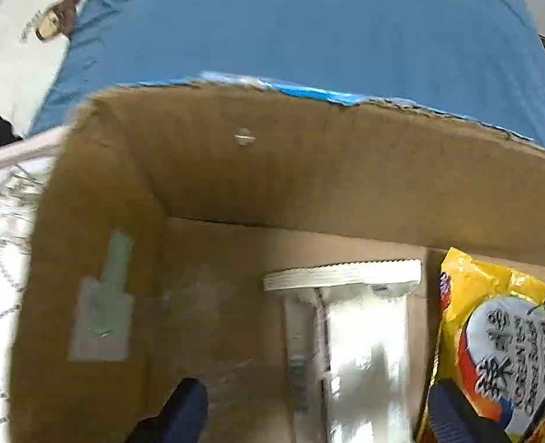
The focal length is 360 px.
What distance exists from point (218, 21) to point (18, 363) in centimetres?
79.2

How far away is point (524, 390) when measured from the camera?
136mm

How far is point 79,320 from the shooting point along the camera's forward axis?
115mm

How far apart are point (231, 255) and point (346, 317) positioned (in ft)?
0.227

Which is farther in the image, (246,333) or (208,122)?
(246,333)

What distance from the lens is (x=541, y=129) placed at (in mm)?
592

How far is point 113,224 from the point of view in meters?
0.139

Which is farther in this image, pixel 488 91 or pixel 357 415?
pixel 488 91

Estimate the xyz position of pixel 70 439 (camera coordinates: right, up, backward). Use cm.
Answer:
(-7.9, -7.5, -9.9)

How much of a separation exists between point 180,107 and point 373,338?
13.2 cm

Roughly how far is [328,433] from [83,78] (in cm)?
84.9

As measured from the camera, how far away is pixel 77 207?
113mm

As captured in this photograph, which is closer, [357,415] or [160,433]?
[160,433]

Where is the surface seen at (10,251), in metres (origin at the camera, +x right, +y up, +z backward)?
(-0.183, -0.010, -0.200)

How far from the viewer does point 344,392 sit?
15.0cm

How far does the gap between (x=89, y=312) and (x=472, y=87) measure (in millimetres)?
750

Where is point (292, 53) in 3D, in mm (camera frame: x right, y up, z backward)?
(30, 340, -660)

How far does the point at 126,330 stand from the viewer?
0.490 feet

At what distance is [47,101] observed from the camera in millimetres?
697

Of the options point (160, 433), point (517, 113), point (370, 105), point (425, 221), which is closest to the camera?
point (160, 433)

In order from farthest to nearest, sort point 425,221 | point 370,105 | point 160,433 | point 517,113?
point 517,113, point 425,221, point 370,105, point 160,433

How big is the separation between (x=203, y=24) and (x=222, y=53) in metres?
0.116

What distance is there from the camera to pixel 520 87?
2.025ft
